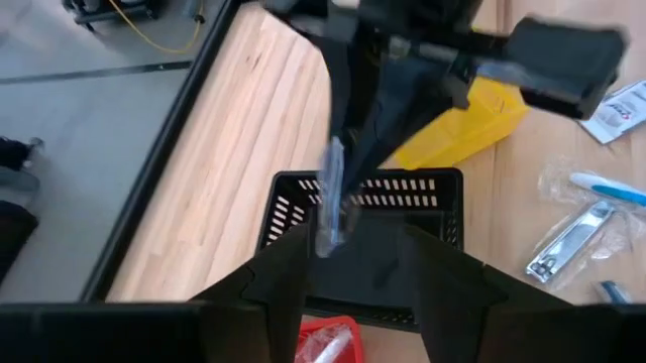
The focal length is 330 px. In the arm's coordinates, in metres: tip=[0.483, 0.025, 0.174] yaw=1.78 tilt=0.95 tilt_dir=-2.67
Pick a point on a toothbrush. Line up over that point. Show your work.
Toothbrush: pixel (609, 188)
Spot straight below the gripper: (419, 320)
Offset right in the picture: about 0.145 m
Offset up in the picture: about 0.076 m
Picture right, in the arm's axes = (cos(yaw), sin(yaw)) = (cos(1.78), sin(1.78)) = (-0.208, 0.978)
Picture up, in the arm's axes = (-sin(yaw), cos(yaw)) = (-0.978, -0.208)
Move = offset right * picture right + offset up * picture up = 0.145 * (-0.208, 0.978) + 0.076 * (-0.978, -0.208) = (-0.104, 0.126) m
Target = tip + move = (0.483, 0.025) + (-0.104, 0.126) = (0.379, 0.151) m
Distance to move = sqrt((-0.104)^2 + 0.126^2) = 0.163 m
Lined up before the move (within 0.02 m)? 0.163 >= 0.02, so no
